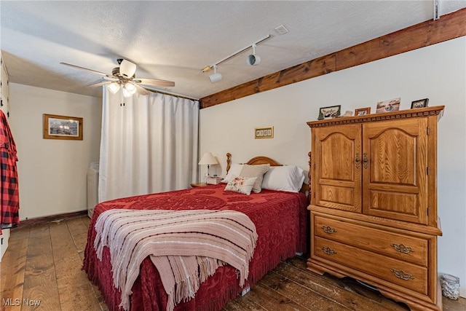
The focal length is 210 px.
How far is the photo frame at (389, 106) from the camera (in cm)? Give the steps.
Opposite edges: (376, 107), (400, 103)
Physical span ≈ 23.6 cm
Span in the image = √((400 - 376)² + (107 - 103)²) = 24 px
Distance = focal length · physical span / span in the image = 210 · 23.6 / 24 = 206.5 cm
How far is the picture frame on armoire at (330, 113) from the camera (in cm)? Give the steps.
Opposite edges: (318, 114), (340, 110)
Physical span ≈ 28.2 cm
Span in the image = √((340 - 318)² + (114 - 110)²) = 22 px
Distance = focal length · physical span / span in the image = 210 · 28.2 / 22 = 269.2 cm
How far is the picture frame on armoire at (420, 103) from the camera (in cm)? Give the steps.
Opposite edges: (410, 105), (428, 102)
Physical span ≈ 16.5 cm
Span in the image = √((428 - 410)² + (105 - 102)²) = 18 px
Distance = focal length · physical span / span in the image = 210 · 16.5 / 18 = 192.5 cm
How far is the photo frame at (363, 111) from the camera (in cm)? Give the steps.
Opposite edges: (354, 112), (370, 110)
Physical span ≈ 18.1 cm
Span in the image = √((370 - 354)² + (112 - 110)²) = 16 px
Distance = focal length · physical span / span in the image = 210 · 18.1 / 16 = 237.6 cm
